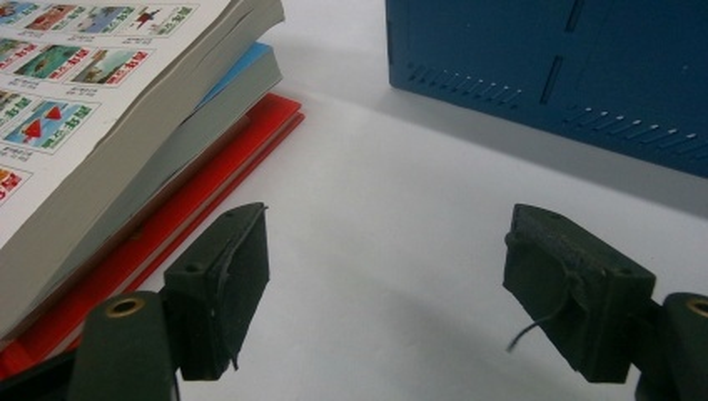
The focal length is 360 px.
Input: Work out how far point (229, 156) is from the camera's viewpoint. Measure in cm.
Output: About 18.5 cm.
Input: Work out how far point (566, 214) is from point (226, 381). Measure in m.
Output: Close to 0.152 m.
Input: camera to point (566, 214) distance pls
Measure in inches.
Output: Somewhere near 6.0 in.
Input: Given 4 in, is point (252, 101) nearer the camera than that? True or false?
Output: false
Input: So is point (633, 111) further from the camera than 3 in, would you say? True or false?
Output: true
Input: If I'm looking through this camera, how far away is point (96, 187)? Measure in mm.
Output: It's about 128 mm away.
